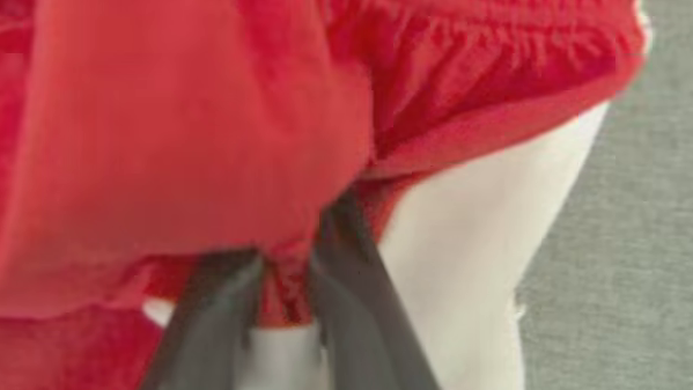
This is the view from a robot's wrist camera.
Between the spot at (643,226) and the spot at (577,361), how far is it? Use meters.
around 0.035 m
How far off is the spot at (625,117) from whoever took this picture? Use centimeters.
around 14.0 cm
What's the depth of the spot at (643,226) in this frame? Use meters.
around 0.141 m
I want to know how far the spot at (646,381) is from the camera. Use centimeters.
around 14.3 cm
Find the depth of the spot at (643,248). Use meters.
around 0.141 m
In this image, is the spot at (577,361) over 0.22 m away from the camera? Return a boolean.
false
